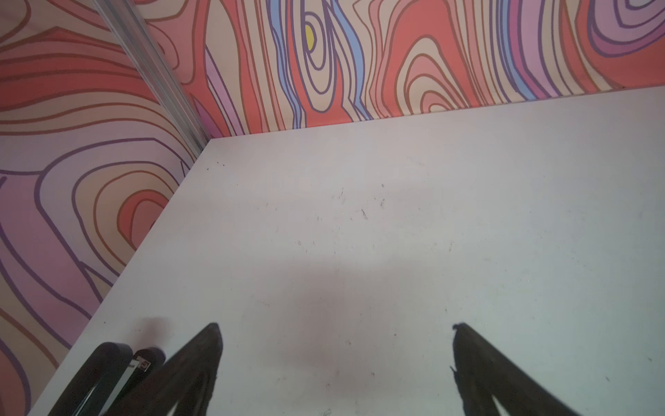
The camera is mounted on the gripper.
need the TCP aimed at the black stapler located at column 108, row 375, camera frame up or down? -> down
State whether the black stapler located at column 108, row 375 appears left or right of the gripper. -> left
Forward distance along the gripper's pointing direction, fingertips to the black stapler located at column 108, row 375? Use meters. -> 0.043 meters
